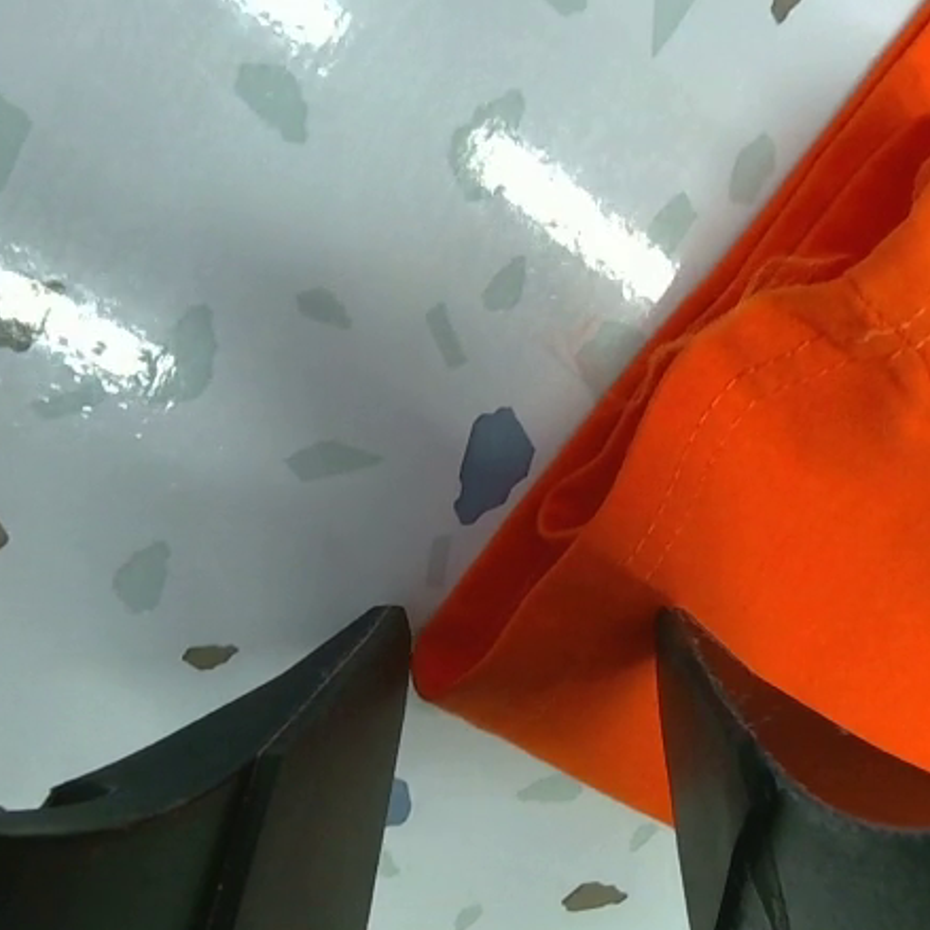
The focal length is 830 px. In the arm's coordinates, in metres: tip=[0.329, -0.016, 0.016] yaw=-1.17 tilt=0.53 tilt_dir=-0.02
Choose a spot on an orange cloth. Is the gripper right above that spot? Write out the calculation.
Orange cloth: pixel (922, 452)
Where the gripper would land: (529, 626)
Gap right in the picture ≈ 0.076 m
Gap up in the picture ≈ 0.026 m
Picture right, in the arm's axes = (cos(yaw), sin(yaw)) = (cos(-1.17), sin(-1.17)) = (0.390, -0.921)
Picture up, in the arm's axes = (-sin(yaw), cos(yaw)) = (0.921, 0.390)
Move = gap right * picture right + gap up * picture up = 0.076 * (0.390, -0.921) + 0.026 * (0.921, 0.390) = (0.054, -0.060) m
Target = tip + move = (0.329, -0.016) + (0.054, -0.060) = (0.383, -0.076) m
Distance to move = sqrt(0.054^2 + (-0.060)^2) = 0.081 m
Lined up (within 0.02 m)? 0.081 >= 0.02, so no
